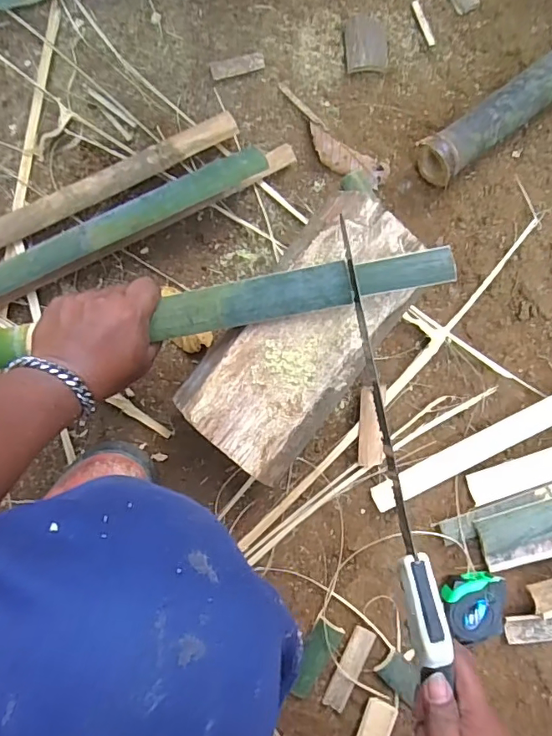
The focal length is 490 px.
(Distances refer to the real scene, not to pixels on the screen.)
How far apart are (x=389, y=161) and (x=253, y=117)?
17.1 cm

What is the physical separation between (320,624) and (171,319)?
0.39 m

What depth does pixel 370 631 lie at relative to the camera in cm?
57.0

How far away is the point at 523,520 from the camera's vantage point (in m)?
0.56

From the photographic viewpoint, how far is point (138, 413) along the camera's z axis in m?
0.56

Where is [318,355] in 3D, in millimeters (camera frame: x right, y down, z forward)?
(38, -11, 446)

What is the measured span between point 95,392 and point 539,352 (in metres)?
0.51

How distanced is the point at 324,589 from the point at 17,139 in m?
0.63

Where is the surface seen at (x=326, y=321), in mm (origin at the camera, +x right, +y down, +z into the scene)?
(46, -42, 447)

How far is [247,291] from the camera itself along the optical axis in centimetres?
42.9

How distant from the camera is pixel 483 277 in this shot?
1.922ft

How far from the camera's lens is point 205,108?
0.58 meters

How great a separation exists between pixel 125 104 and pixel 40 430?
16.11 inches

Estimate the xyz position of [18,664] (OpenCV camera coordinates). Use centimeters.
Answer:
(-7.8, 9.0, 15.0)

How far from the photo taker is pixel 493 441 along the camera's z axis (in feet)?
1.88

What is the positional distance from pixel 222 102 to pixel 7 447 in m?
0.47

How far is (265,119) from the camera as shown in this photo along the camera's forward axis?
0.59m

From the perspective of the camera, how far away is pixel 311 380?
44.6cm
